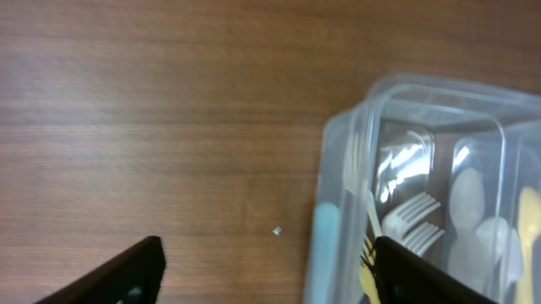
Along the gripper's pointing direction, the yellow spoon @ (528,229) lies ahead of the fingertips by 14cm.
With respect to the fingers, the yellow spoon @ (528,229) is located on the right.
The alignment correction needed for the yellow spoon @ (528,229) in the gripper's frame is 26cm right and 12cm down.
